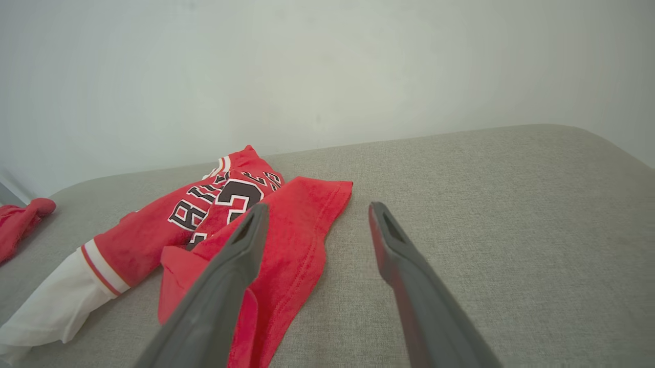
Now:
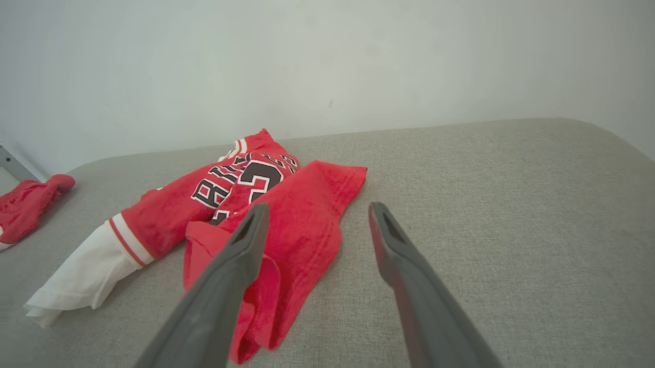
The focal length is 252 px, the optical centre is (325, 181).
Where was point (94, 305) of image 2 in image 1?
[65, 339]
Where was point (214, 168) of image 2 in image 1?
[193, 188]
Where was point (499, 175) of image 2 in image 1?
[489, 184]
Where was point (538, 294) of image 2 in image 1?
[535, 311]
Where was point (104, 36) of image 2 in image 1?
[88, 57]
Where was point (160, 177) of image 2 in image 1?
[142, 198]
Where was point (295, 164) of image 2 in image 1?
[278, 181]
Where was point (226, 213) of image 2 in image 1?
[203, 236]
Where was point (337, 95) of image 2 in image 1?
[324, 109]
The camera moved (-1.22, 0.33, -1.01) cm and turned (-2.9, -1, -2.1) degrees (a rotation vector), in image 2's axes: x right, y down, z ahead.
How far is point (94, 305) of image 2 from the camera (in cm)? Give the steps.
Match in image 1: (65, 339)
Lens distortion: too large to triangulate
Depth by eye: about 22.0 cm
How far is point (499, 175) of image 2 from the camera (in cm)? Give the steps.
Match in image 1: (489, 184)
Lens distortion: small
Without the rotation = (489, 184) rotated by (2.9, 1, 2.1) degrees = (495, 177)
Parallax in x = 495 - 499 = -4 px, too small to triangulate
Depth by eye: about 27.7 cm
